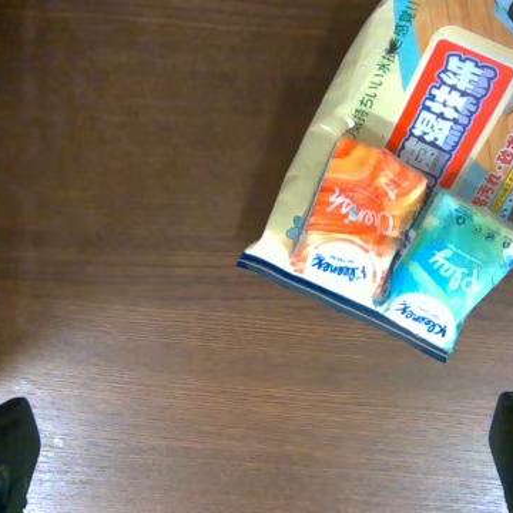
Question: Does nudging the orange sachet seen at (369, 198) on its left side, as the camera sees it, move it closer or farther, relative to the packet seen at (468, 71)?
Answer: closer

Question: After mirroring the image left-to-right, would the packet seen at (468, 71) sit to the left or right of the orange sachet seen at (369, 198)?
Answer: left

